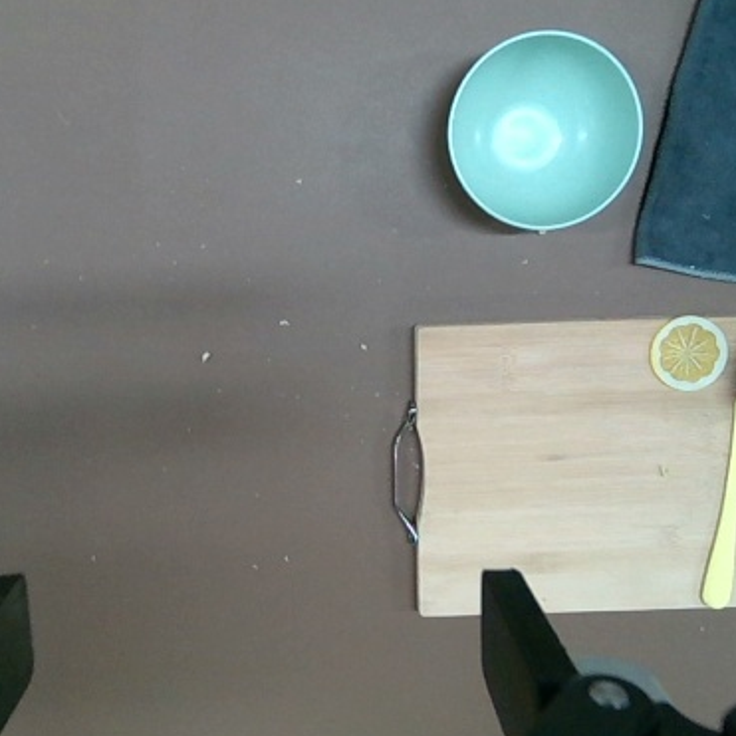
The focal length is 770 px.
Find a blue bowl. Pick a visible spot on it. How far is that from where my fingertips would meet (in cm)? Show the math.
Where the fingertips would meet: pixel (257, 584), depth: about 16.4 cm
Blue bowl: pixel (548, 112), depth: about 55.5 cm
Forward = object depth - fingertip depth = 55.5 - 16.4 = 39.1 cm
Right of the fingertips: about 18.5 cm
Down from the fingertips: about -19.9 cm
Distance = sqrt(forward^2 + right^2 + down^2) = sqrt(39.1^2 + 18.5^2 + (-19.9)^2) = 47.6 cm
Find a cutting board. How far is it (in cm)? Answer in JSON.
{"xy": [574, 471], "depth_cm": 59.5}
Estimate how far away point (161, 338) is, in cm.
59.2
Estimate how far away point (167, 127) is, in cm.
56.9
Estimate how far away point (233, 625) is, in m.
0.627
